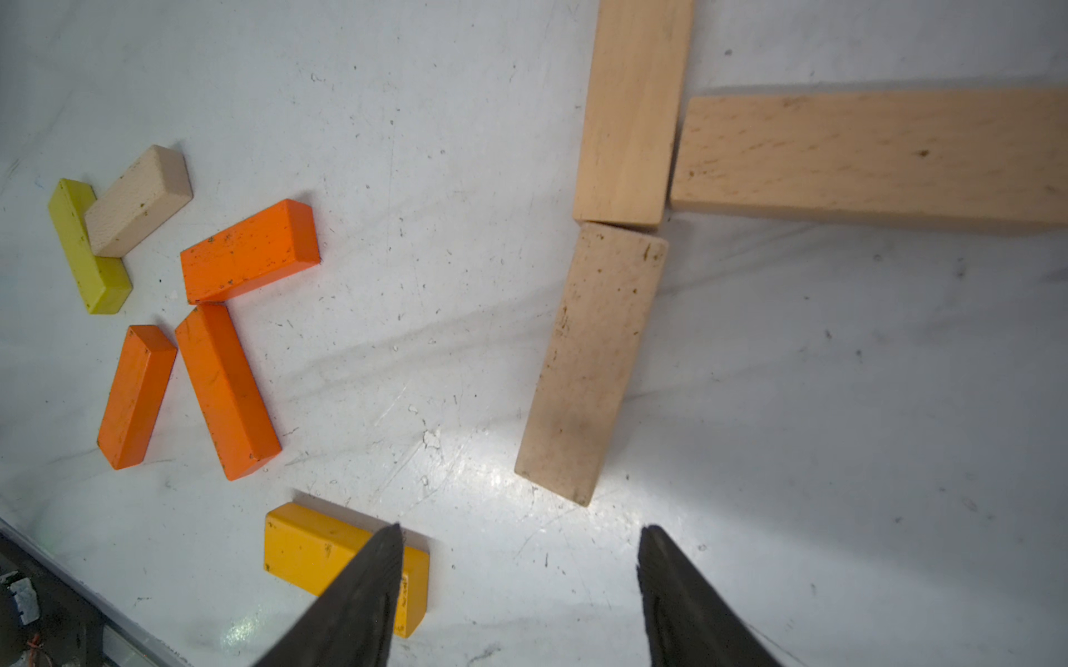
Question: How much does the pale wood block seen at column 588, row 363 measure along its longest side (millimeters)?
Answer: 89 mm

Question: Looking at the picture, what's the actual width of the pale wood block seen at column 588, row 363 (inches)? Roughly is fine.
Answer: 1 in

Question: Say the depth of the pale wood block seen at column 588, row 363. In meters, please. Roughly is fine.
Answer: 0.13 m

